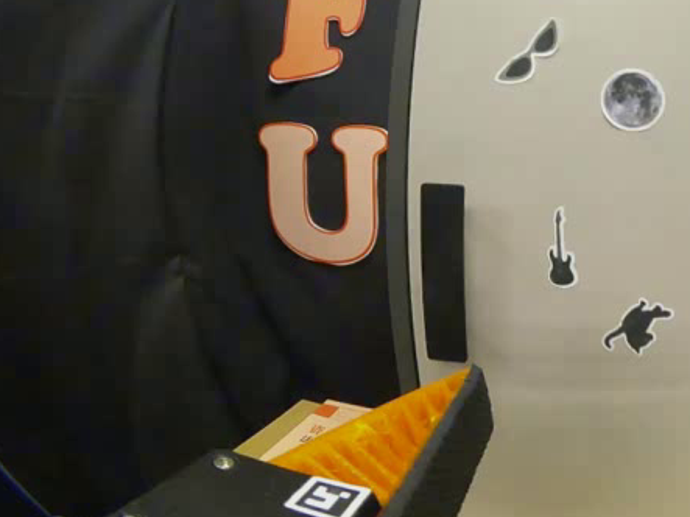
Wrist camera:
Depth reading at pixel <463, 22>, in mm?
383 mm
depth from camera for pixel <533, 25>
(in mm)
357 mm
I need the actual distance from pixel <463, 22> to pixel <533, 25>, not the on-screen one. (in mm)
62 mm
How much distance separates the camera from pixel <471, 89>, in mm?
393 mm
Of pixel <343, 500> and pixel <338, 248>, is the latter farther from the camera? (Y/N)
Y
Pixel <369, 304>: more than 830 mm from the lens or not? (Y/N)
Y
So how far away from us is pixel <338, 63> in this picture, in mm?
1020 mm
